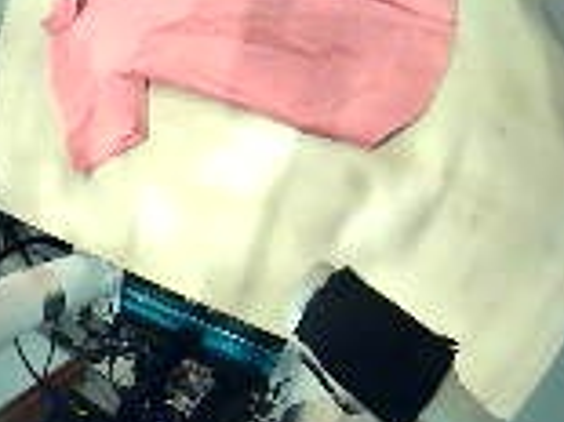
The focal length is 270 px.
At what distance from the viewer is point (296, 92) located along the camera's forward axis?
325mm

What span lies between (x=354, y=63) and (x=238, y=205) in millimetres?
222

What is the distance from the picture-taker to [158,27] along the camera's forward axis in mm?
328

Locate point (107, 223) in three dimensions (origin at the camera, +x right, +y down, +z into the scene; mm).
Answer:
(-277, 12, 383)

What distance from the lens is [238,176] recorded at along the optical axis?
1.137 feet

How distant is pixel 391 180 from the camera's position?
32.1cm

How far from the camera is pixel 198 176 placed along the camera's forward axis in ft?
1.16

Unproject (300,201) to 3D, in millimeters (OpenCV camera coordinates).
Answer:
(22, -11, 338)

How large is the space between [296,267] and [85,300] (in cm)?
35.9

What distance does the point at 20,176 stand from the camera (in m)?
0.41

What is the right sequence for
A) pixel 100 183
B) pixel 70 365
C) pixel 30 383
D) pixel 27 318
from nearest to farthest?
pixel 27 318 < pixel 100 183 < pixel 30 383 < pixel 70 365

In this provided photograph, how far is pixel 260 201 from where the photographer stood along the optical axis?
34.6 cm

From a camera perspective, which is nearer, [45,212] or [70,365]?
[45,212]

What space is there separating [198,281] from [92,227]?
0.21 meters

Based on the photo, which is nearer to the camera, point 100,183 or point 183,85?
point 183,85

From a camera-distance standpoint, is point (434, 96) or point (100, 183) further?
point (100, 183)

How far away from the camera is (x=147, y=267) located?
379 mm

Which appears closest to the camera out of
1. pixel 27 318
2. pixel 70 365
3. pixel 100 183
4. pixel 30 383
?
pixel 27 318

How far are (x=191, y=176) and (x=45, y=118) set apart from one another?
13.13 inches

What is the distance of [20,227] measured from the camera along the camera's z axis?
4.007ft

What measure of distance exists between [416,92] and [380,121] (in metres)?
0.06

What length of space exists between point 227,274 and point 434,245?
0.27 m

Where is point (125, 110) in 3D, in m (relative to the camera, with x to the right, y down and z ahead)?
(-0.218, -0.158, 0.356)
